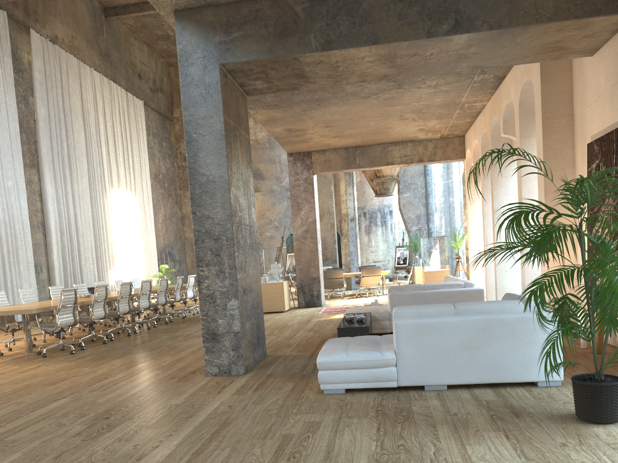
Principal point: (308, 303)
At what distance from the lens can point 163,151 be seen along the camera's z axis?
25744 mm

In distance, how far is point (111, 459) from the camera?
341 centimetres

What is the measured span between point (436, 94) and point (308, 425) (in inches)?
284

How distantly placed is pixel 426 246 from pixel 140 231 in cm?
4000

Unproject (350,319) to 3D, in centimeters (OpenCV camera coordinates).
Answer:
(54, 21, 680)

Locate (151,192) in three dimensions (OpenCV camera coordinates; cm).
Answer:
(-705, -494, 2369)

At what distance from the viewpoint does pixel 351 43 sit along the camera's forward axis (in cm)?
528

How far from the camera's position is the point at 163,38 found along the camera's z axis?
23.8 m

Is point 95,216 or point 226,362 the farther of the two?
point 95,216

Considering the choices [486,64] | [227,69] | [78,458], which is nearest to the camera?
[78,458]

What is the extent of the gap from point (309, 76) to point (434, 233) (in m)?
19.8

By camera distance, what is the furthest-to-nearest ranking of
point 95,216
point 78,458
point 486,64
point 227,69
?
point 95,216 → point 486,64 → point 227,69 → point 78,458

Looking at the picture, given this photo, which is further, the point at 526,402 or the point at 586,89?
the point at 586,89

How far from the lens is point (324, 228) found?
2007 cm

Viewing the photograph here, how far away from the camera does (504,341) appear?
14.5ft

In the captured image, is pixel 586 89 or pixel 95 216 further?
pixel 95 216

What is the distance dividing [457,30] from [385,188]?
55.1ft

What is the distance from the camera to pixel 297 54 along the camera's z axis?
5.37m

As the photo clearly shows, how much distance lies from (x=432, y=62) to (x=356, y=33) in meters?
1.07

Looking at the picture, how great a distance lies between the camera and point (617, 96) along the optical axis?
5.45 meters

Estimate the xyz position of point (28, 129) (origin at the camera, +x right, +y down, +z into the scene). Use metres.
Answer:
(-8.33, -5.15, 15.75)

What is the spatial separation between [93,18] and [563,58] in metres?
19.3

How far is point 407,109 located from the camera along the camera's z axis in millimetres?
9853
